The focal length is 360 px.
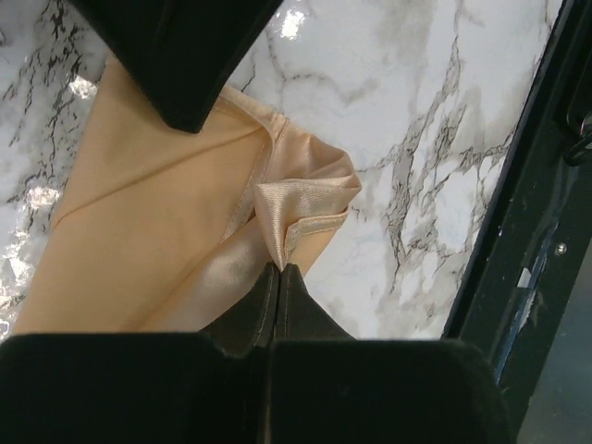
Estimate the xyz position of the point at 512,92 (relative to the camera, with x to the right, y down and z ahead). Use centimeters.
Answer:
(14.8, -9.3, 24.8)

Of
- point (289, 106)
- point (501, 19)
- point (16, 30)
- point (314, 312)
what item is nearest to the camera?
point (314, 312)

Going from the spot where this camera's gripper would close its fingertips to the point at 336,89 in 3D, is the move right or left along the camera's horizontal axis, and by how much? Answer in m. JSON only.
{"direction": "right", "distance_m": 0.026}

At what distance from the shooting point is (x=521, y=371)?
0.306m

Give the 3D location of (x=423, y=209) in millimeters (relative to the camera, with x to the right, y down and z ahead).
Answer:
(78, -11, 226)

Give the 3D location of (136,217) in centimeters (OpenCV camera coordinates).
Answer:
(-6.6, -0.3, 14.6)

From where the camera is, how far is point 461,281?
10.04 inches

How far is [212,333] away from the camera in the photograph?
0.079 metres

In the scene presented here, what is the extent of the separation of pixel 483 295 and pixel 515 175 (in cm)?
9.2

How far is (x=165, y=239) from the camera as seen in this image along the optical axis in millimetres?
152

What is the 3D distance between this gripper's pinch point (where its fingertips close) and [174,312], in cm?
4.9

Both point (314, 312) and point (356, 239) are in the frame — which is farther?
point (356, 239)

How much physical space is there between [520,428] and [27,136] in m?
0.413

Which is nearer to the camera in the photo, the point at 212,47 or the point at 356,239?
the point at 212,47

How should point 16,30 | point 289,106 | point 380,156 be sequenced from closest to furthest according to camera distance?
point 16,30
point 289,106
point 380,156

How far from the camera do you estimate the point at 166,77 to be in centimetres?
11.1

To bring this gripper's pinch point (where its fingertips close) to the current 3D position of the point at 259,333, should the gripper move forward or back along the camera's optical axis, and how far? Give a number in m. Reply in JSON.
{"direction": "back", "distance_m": 0.071}

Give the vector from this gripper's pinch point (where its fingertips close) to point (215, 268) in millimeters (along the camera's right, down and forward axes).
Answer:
(-29, -1, 4)

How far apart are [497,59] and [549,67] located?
6.0cm

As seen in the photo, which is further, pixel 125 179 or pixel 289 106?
pixel 289 106

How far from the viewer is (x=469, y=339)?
0.270 meters

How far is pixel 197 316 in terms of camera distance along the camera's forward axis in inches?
5.84

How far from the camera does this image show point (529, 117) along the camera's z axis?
0.260 metres

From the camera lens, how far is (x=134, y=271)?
0.488ft

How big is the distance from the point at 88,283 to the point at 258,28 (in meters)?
0.114

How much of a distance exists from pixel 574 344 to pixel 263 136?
0.366 metres

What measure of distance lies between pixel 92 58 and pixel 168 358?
14.3 cm
